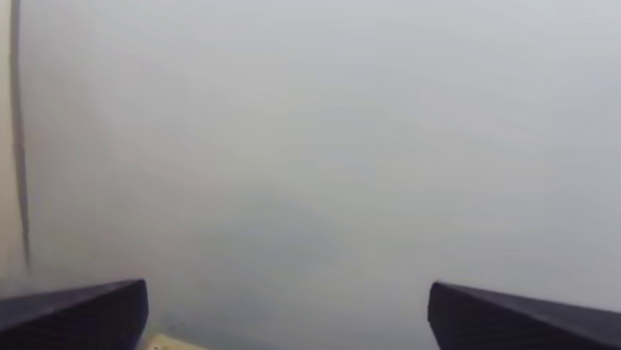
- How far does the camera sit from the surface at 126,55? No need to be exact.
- about 647 millimetres
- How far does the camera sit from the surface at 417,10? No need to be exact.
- about 547 millimetres
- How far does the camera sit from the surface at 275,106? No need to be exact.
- about 627 millimetres
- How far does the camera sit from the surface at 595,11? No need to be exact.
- about 492 millimetres
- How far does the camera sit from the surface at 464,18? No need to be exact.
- about 538 millimetres
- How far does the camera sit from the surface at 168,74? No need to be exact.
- about 643 millimetres
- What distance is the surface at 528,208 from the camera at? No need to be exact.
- about 599 millimetres
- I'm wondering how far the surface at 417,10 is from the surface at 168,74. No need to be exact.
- about 347 millimetres
